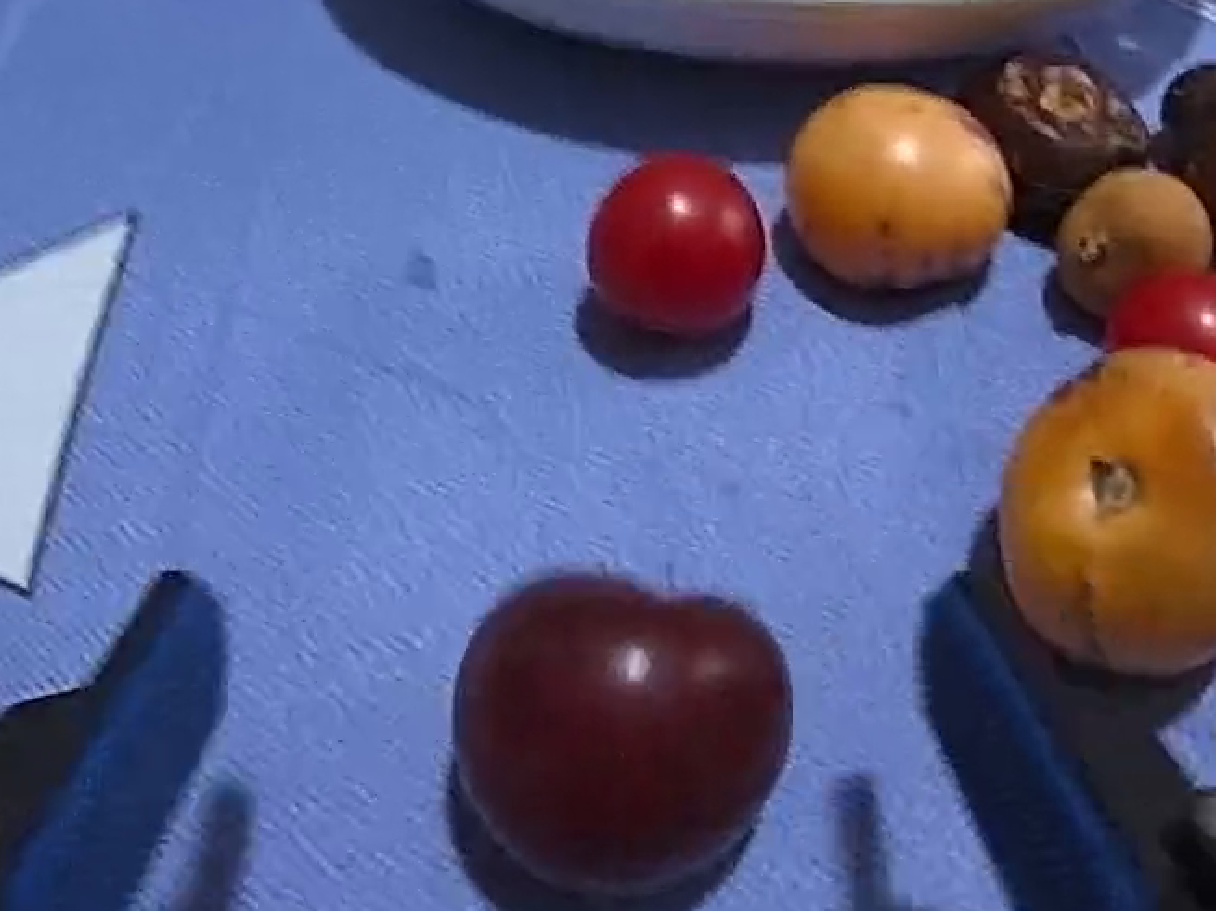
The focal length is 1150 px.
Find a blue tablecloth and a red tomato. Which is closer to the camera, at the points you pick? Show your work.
Blue tablecloth: pixel (309, 115), depth ≈ 25.5 cm
Red tomato: pixel (674, 245), depth ≈ 18.3 cm
Comparison: 18.3 < 25.5
Closer to the camera: red tomato
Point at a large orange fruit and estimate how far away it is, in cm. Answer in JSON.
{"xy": [1148, 513], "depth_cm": 13.1}
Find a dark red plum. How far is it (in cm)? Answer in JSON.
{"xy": [619, 728], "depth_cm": 11.3}
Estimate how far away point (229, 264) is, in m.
0.22
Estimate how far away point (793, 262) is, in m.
0.21
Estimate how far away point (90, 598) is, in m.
0.17
